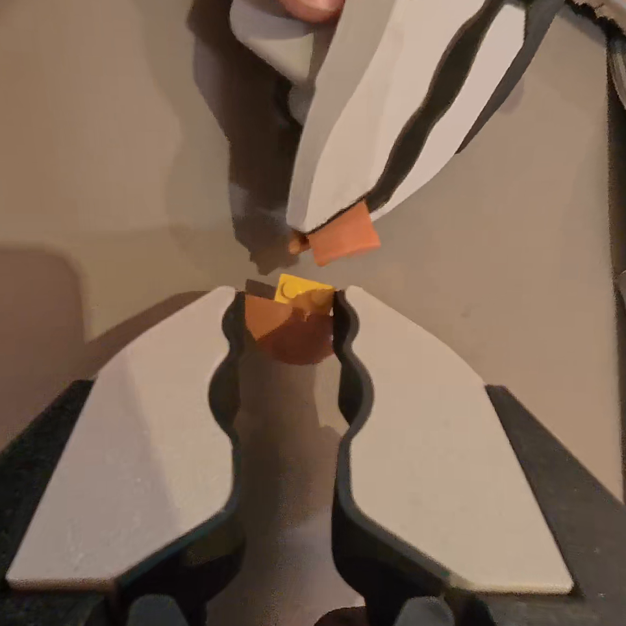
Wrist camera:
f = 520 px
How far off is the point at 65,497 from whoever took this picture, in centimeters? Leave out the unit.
7.0

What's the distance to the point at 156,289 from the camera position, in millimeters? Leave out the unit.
155

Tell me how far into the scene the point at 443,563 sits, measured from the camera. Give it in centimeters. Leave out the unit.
6.5

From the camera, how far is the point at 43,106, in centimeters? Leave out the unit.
15.5

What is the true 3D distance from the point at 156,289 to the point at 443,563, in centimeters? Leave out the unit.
11.7

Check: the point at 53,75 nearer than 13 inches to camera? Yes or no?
yes

